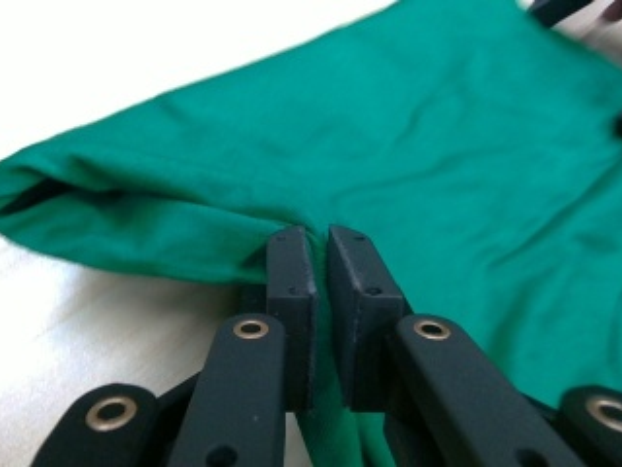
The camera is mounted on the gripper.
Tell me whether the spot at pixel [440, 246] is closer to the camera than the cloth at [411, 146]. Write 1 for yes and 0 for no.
1
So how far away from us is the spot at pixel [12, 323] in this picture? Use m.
0.123 m
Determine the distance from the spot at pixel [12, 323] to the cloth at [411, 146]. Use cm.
17.4 cm
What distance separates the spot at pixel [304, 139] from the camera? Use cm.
19.0 cm
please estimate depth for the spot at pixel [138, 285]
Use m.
0.140 m
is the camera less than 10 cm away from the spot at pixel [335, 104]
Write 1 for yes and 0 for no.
0
